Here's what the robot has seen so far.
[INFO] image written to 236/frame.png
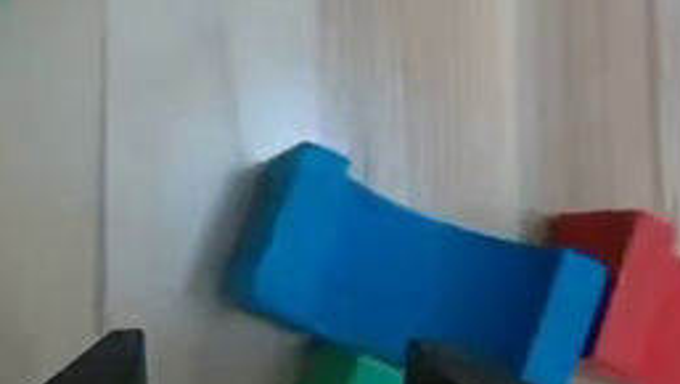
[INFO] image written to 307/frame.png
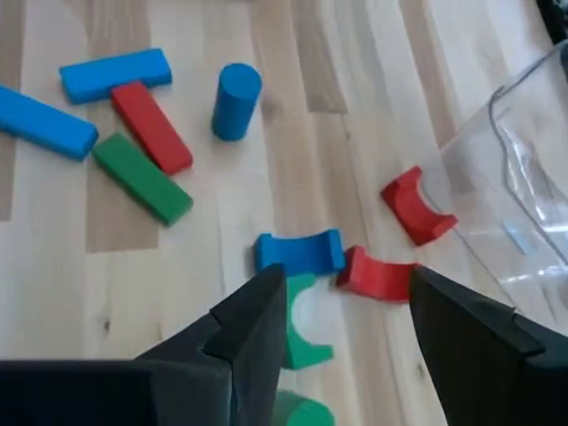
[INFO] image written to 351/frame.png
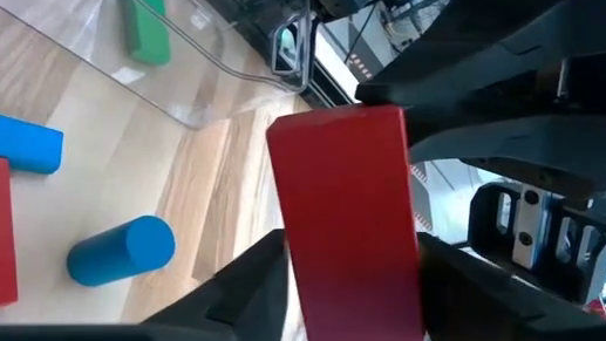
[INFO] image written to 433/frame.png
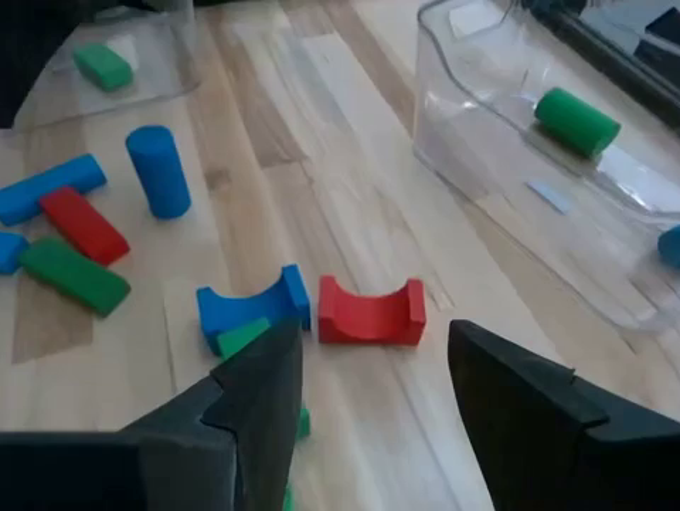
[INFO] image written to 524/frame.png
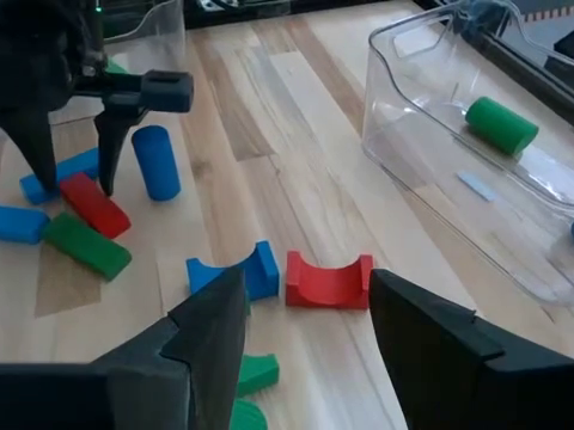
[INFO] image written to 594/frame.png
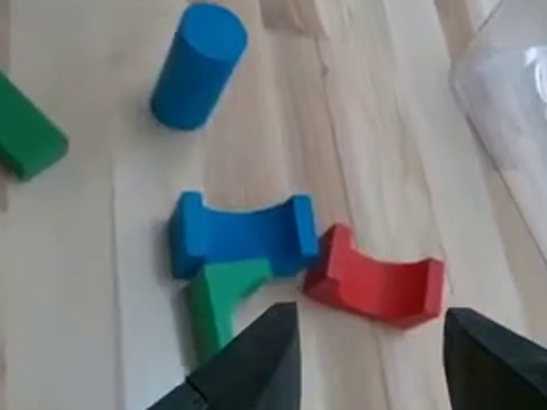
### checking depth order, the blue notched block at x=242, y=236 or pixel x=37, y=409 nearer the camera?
Of the blue notched block at x=242, y=236 and pixel x=37, y=409, the one in front from the camera's view is pixel x=37, y=409.

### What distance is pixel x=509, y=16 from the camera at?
In this image, the depth of pixel x=509, y=16 is roughly 36.0 centimeters.

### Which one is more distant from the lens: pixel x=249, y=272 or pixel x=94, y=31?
Between pixel x=249, y=272 and pixel x=94, y=31, the greater distance from the camera belongs to pixel x=94, y=31.

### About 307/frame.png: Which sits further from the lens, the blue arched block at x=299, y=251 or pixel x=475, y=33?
Comparing how far pixel x=475, y=33 and the blue arched block at x=299, y=251 are from the camera, the farther is pixel x=475, y=33.

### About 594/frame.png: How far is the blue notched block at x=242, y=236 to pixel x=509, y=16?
Measured point to point, the blue notched block at x=242, y=236 and pixel x=509, y=16 are 21.5 centimeters apart.

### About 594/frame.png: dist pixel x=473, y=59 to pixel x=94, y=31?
Straight-line distance, pixel x=473, y=59 to pixel x=94, y=31: 23.7 centimeters.

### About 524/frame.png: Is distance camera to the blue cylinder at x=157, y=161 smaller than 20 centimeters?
No

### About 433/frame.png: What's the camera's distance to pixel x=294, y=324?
The camera sees pixel x=294, y=324 at a depth of 10.4 centimeters.

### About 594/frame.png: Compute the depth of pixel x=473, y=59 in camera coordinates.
The distance between the camera and pixel x=473, y=59 comes out to 40.1 centimeters.

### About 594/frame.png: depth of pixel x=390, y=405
From where the picture was taken, pixel x=390, y=405 is about 28.8 centimeters away.

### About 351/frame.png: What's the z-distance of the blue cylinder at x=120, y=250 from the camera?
The distance between the camera and the blue cylinder at x=120, y=250 comes out to 19.7 centimeters.

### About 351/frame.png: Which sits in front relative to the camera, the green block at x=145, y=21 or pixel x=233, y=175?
Looking at the green block at x=145, y=21 and pixel x=233, y=175, what sits nearer the lens is the green block at x=145, y=21.

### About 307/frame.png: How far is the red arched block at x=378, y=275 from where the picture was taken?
From the look of it, the red arched block at x=378, y=275 is 30.0 centimeters from the camera.

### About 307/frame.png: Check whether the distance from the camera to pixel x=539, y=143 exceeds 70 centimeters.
No

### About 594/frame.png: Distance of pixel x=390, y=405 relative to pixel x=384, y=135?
The direct distance between pixel x=384, y=135 and pixel x=390, y=405 works out to 15.4 centimeters.

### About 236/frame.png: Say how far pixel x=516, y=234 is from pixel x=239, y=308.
Pixel x=239, y=308 lies at a distance from pixel x=516, y=234 of about 6.2 centimeters.

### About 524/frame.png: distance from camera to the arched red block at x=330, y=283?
The estimated depth of the arched red block at x=330, y=283 from the camera is 28.2 centimeters.

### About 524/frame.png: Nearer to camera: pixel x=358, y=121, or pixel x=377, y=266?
Of pixel x=358, y=121 and pixel x=377, y=266, the shallower in depth is pixel x=377, y=266.

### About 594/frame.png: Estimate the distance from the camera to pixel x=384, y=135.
Pixel x=384, y=135 is at a depth of 35.8 centimeters.

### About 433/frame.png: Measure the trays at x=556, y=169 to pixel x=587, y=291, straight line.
A string stretched from the trays at x=556, y=169 to pixel x=587, y=291 would measure 11.9 centimeters.

